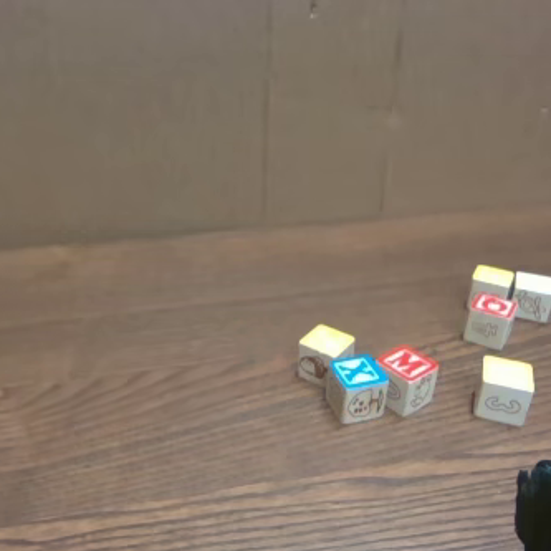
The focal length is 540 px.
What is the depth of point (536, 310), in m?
0.45
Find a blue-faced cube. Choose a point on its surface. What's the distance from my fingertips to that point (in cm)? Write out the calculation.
Where the fingertips would meet: pixel (230, 489), depth ≈ 9.5 cm
Blue-faced cube: pixel (361, 384), depth ≈ 33.8 cm
Ahead = object depth − fingertip depth = 33.8 − 9.5 = 24.3 cm
Right of the fingertips ≈ 8.0 cm
Down from the fingertips ≈ 2.0 cm
Total distance = √(ahead² + right² + down²) = √(24.3² + 8.0² + 2.0²) = 25.7 cm
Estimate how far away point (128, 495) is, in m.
0.30
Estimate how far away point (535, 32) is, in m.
0.59
